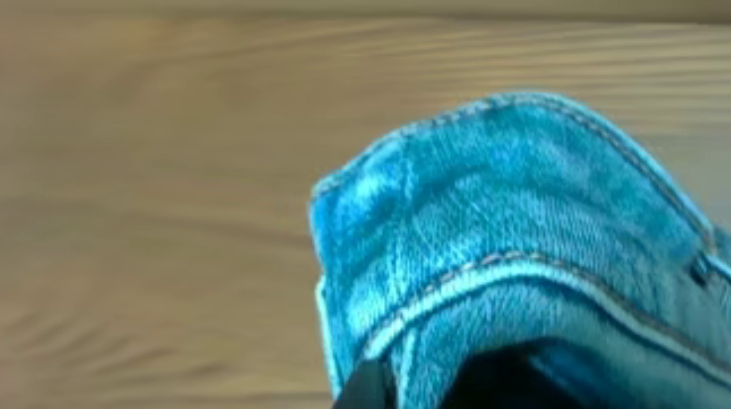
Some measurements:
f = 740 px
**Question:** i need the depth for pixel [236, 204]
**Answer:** Roughly 528 millimeters.

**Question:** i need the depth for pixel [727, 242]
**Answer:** Roughly 385 millimeters.

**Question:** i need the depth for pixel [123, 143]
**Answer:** Roughly 591 millimeters.

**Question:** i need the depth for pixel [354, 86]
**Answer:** Roughly 518 millimeters.

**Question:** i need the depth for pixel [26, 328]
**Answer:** Roughly 572 millimeters.

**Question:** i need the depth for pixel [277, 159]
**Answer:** Roughly 526 millimeters.

